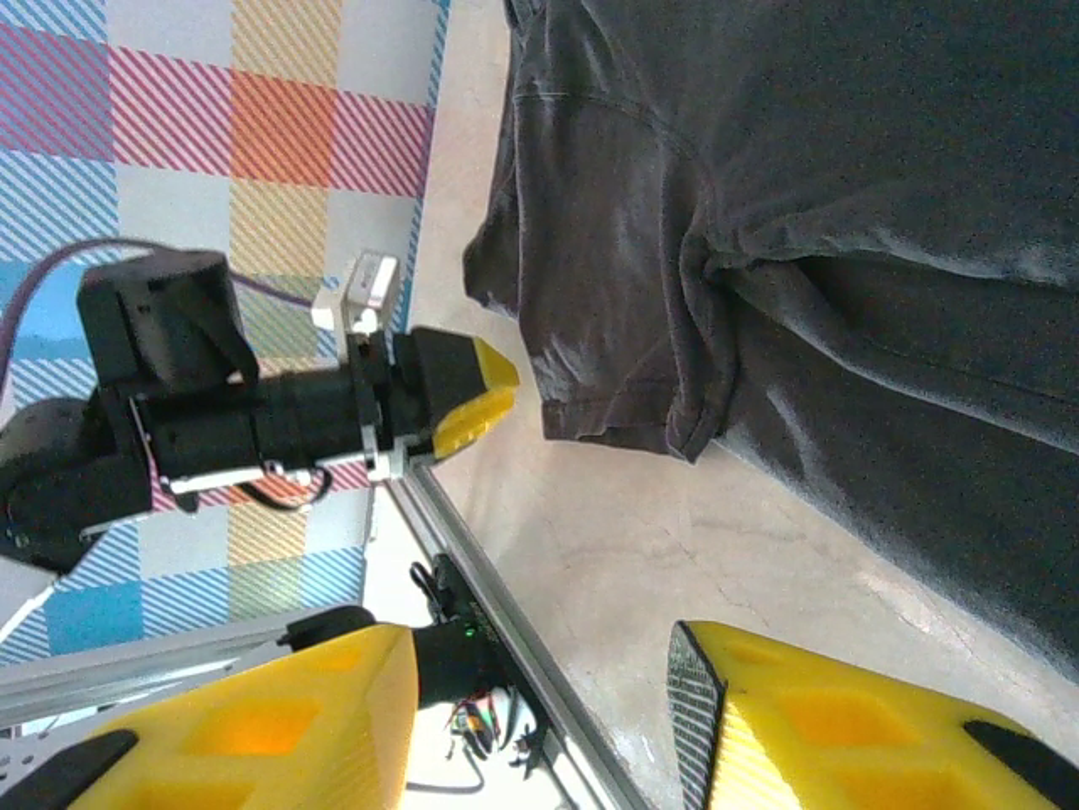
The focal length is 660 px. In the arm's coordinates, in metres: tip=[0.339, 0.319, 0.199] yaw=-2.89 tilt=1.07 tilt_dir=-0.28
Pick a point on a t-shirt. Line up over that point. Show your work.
T-shirt: pixel (810, 203)
Where the gripper would land: (1077, 525)
Error right in the picture ≈ -0.070 m
Error up in the picture ≈ 0.108 m
Picture right, in the arm's axes = (cos(yaw), sin(yaw)) = (cos(-2.89), sin(-2.89)) = (-0.969, -0.249)
Picture up, in the arm's axes = (-sin(yaw), cos(yaw)) = (0.249, -0.969)
Move = error right × picture right + error up × picture up = -0.070 × (-0.969, -0.249) + 0.108 × (0.249, -0.969) = (0.095, -0.087) m
Goal = tip + move = (0.339, 0.319) + (0.095, -0.087) = (0.434, 0.232) m
Length of the move = √(0.095² + (-0.087)²) = 0.129 m
Already lined up (within 0.02 m)? 0.129 ≥ 0.02, so no
